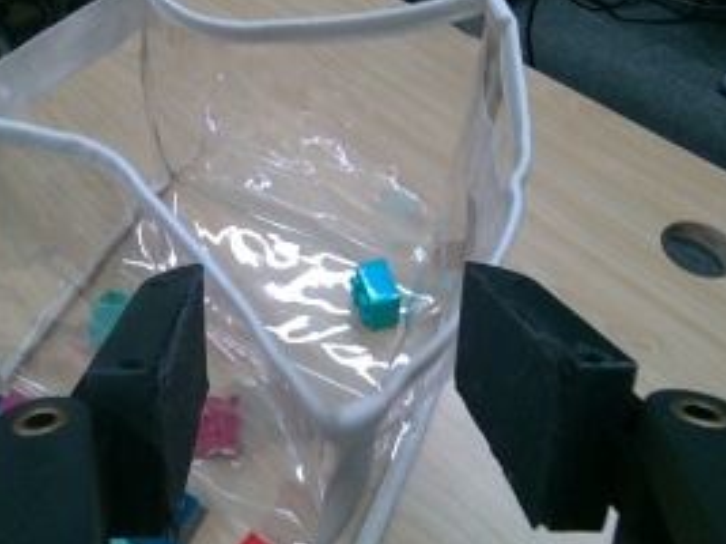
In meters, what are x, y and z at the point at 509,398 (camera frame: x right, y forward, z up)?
(0.021, 0.089, -0.018)

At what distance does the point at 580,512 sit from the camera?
81 millimetres

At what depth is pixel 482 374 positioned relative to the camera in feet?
0.319

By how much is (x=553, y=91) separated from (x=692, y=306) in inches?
8.60

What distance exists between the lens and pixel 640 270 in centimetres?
42.4

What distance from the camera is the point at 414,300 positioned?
15.59 inches

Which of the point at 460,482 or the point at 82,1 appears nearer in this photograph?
the point at 82,1

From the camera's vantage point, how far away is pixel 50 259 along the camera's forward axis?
0.392 meters

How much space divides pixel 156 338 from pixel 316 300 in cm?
31.6

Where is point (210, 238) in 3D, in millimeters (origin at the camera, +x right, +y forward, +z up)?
(-110, 415, 24)

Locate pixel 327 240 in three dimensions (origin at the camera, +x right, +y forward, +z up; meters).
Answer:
(-0.026, 0.421, 0.022)

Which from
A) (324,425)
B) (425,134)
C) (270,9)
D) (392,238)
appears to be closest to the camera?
(324,425)

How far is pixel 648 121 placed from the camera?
4.928ft

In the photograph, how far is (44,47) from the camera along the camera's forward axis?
284mm

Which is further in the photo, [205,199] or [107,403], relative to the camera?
[205,199]

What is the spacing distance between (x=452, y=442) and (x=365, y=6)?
440 mm

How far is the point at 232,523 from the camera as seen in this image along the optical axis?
1.013 ft

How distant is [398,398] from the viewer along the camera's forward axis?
141 mm

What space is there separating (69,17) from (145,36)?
0.149 ft

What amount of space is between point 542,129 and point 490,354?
17.50 inches

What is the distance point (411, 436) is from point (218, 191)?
8.99 inches

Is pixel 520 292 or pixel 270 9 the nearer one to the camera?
pixel 520 292

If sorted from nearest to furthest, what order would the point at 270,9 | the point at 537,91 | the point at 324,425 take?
the point at 324,425, the point at 537,91, the point at 270,9
